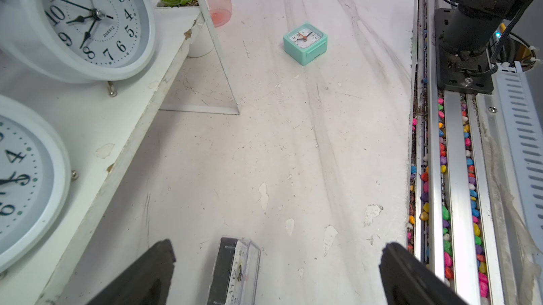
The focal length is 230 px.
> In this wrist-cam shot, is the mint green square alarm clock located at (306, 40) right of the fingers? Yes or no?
yes
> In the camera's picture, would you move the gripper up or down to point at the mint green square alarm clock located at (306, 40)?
Direction: up.
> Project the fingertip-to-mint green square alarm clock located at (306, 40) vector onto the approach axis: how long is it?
Estimated 37.2 centimeters.
